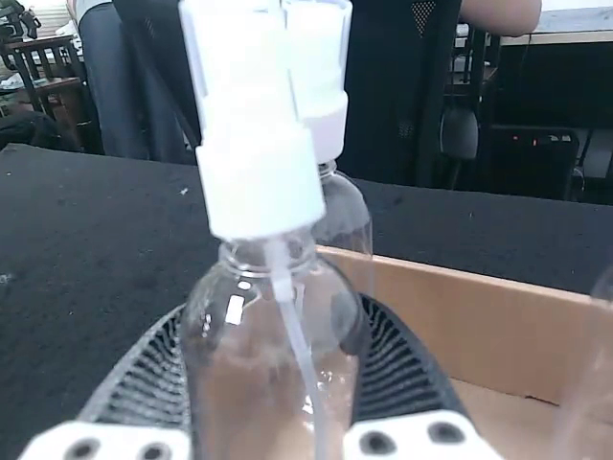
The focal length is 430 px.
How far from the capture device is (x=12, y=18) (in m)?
1.707

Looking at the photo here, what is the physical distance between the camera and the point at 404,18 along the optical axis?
550mm

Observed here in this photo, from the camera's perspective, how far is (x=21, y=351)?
8.49 inches

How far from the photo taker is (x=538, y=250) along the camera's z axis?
0.837ft

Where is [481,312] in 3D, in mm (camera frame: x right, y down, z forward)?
(71, 34, 171)

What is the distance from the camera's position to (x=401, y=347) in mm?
101

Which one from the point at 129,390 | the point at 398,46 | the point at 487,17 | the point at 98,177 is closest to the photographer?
the point at 129,390

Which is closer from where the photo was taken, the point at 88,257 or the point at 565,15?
the point at 88,257

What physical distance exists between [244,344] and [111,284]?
189mm

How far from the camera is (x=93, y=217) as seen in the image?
1.139 feet

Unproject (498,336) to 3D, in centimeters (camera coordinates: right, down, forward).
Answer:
(7.8, 4.4, 17.1)

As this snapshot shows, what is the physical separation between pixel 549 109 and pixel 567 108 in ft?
0.163

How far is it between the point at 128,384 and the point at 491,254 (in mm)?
225

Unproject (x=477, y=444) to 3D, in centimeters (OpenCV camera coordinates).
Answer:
(3.0, 3.7, 7.4)

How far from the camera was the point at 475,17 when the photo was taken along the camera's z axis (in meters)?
0.829

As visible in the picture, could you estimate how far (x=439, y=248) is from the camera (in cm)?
26.9

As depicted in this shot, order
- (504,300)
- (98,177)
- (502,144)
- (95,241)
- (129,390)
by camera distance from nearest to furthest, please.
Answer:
1. (129,390)
2. (504,300)
3. (95,241)
4. (98,177)
5. (502,144)

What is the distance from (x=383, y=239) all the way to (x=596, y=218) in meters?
0.133

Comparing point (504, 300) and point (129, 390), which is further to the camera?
point (504, 300)

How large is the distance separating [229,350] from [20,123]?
1.977 meters

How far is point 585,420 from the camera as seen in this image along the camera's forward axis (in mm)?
157

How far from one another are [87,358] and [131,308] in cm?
3.6

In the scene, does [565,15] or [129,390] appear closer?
[129,390]
